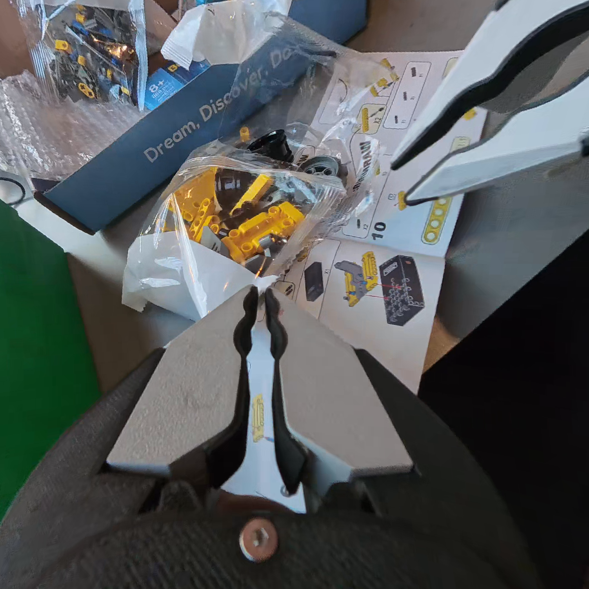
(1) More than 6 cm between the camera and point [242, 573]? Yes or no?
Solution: no
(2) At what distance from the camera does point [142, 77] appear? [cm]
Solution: 32.6 cm
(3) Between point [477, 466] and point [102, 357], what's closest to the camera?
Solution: point [477, 466]
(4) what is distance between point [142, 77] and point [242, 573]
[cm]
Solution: 41.2 cm
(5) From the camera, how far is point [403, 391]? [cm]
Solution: 8.3 cm
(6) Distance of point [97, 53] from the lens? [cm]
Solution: 31.2 cm
